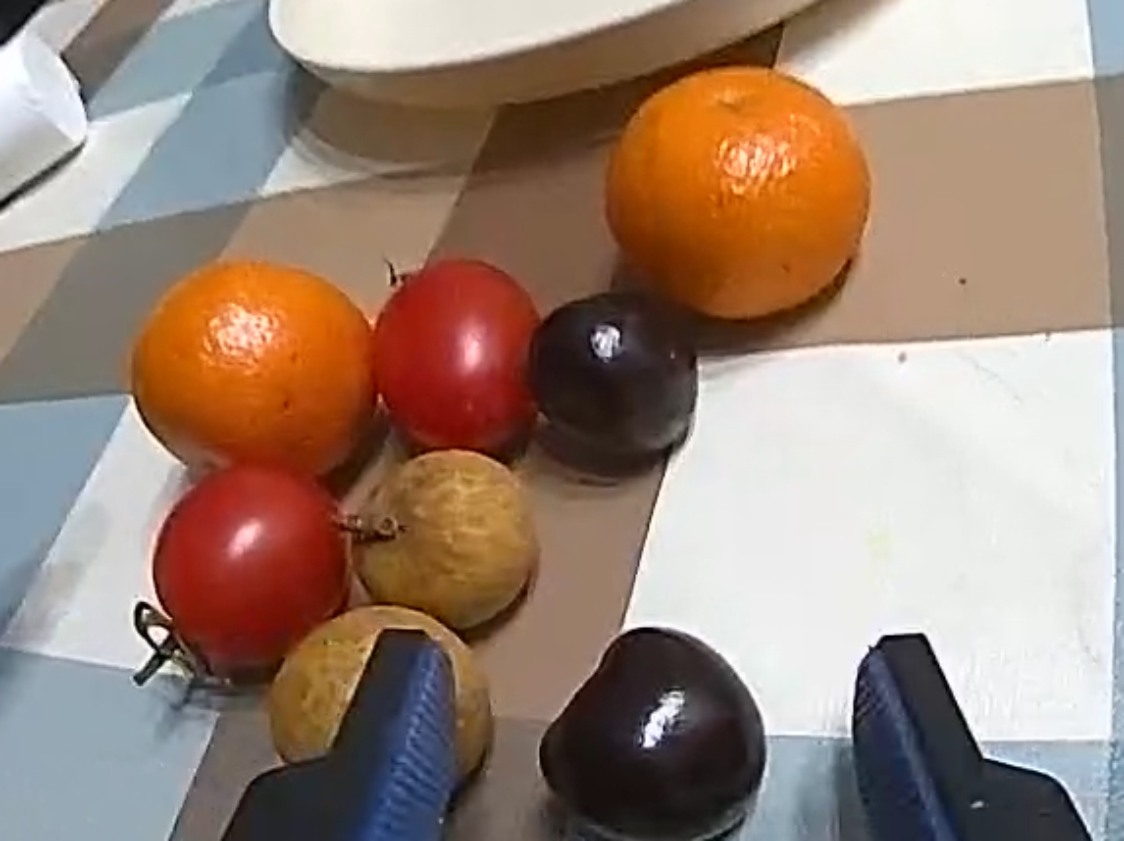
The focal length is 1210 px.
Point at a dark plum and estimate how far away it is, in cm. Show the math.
Location: (654, 743)
Edge pixels: (571, 696), (740, 821)
Apparent span = sqrt((740 - 571)^2 + (821 - 696)^2) = 210 px
True span ≈ 2.4 cm
Depth = focal length * true span / apparent span = 1210 * 2.4 / 210 = 13.8 cm
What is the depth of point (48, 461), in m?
0.244
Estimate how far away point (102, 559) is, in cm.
21.4
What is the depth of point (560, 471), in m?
0.186
